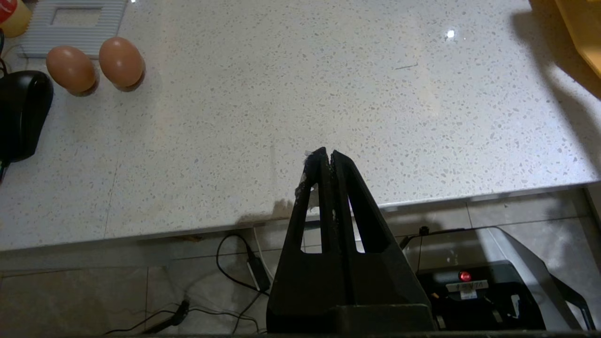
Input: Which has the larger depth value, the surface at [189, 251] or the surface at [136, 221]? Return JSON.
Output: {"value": "surface at [189, 251]"}
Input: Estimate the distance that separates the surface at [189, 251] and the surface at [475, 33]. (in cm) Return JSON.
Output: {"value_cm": 121}
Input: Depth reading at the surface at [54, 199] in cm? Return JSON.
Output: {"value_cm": 35}
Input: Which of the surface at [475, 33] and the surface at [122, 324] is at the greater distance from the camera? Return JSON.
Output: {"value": "surface at [122, 324]"}
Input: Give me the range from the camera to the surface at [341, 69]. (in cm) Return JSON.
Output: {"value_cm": 35}
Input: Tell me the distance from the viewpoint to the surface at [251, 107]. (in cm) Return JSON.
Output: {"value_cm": 35}
